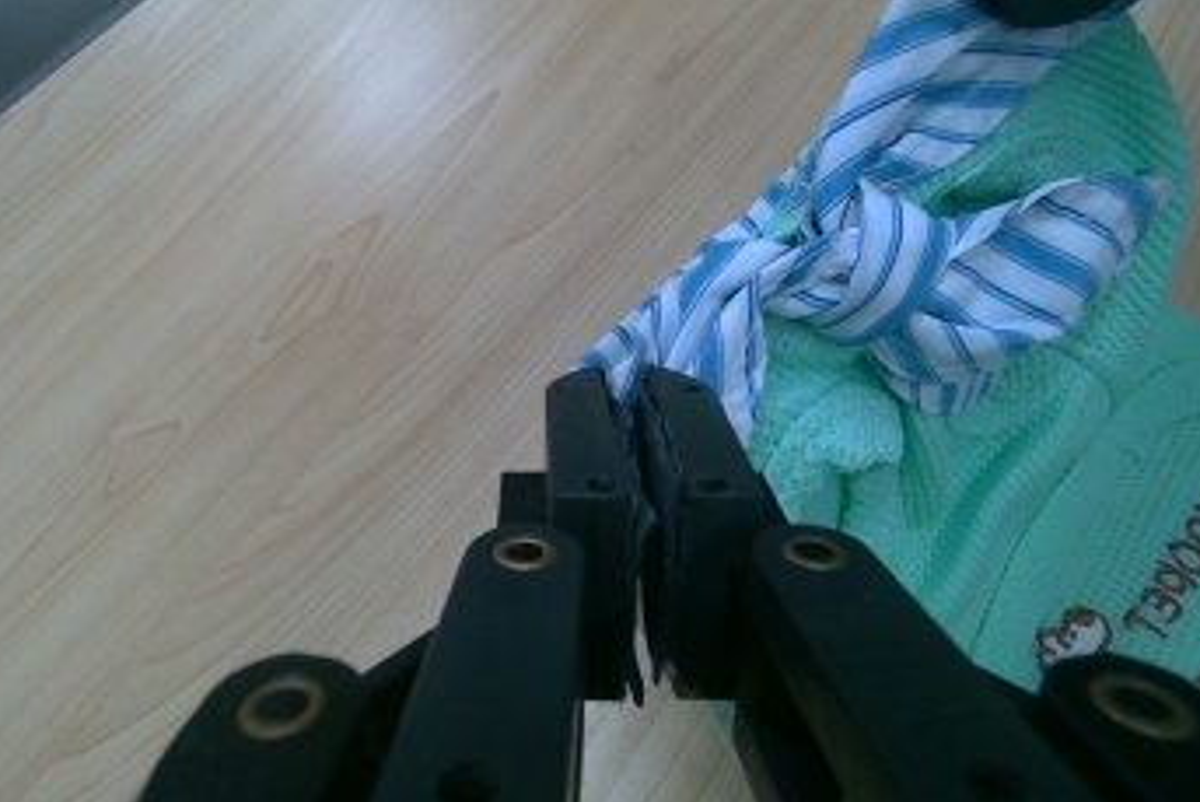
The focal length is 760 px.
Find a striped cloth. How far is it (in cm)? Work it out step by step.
Pixel: (942, 292)
Edges: (819, 134), (1058, 334)
Size in pixels = √((1058 - 819)² + (334 - 134)²) = 312 px
Real size ≈ 4.4 cm
Depth = focal length × real size / size in pixels = 760 × 4.4 / 312 = 10.7 cm
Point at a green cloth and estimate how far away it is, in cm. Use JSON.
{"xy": [1152, 390], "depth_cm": 21.0}
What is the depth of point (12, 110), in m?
0.327
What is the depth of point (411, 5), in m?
0.326
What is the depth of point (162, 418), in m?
0.248
